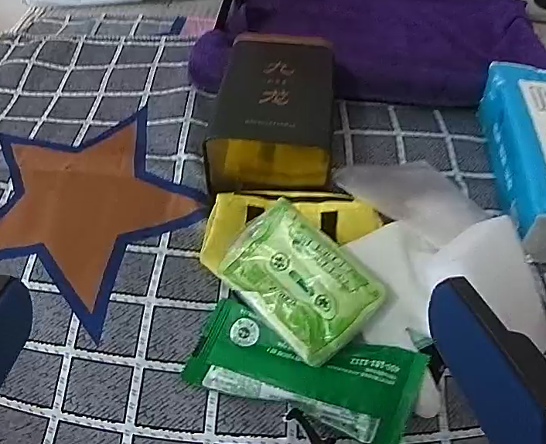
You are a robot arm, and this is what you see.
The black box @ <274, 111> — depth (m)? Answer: 0.293 metres
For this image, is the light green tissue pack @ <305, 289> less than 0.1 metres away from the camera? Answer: no
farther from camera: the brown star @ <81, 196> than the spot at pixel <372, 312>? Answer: yes
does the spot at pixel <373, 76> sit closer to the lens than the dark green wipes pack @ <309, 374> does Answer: no
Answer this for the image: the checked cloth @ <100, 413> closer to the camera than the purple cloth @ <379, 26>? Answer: yes
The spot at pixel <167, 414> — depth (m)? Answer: 0.239 metres
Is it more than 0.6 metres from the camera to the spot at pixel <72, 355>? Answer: no
